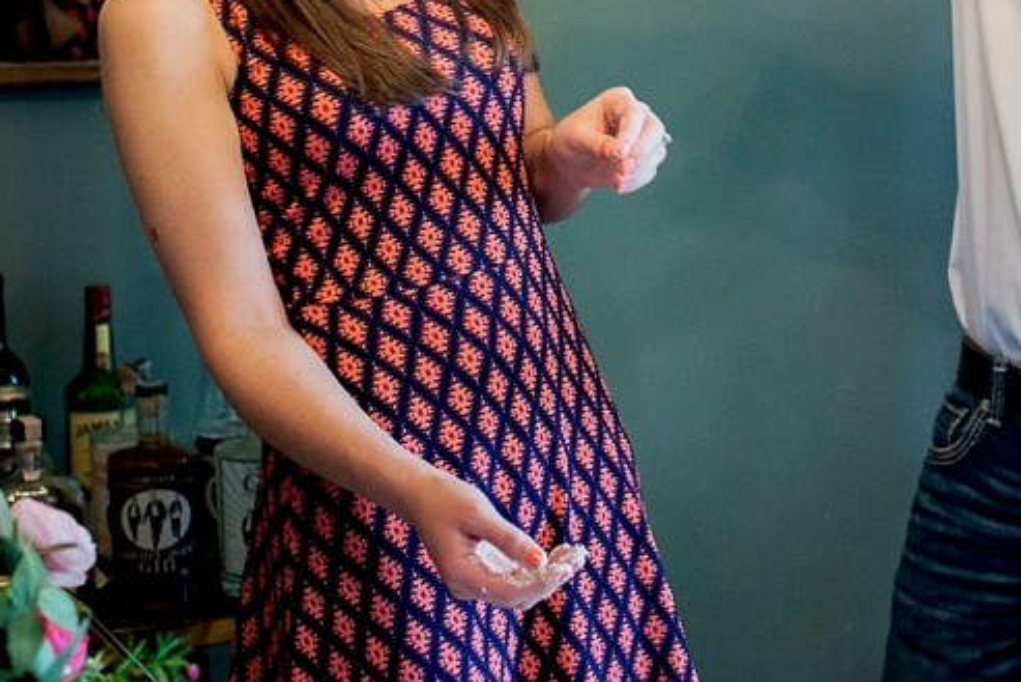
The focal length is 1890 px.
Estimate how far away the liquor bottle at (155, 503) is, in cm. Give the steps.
Edge pixels: (155, 382), (165, 627)
Physical size ≈ 29.9 cm
Size in the image = √((165 − 155)² + (627 − 382)²) = 245 px
Depth = focal length × physical size / size in the image = 1890 × 29.9 / 245 = 230.7 cm
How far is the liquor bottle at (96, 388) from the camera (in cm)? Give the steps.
Edge pixels: (89, 284), (89, 491)
Physical size ≈ 26.1 cm
Size in the image = 491 − 284 = 207 px
Depth = focal length × physical size / size in the image = 1890 × 26.1 / 207 = 238.3 cm
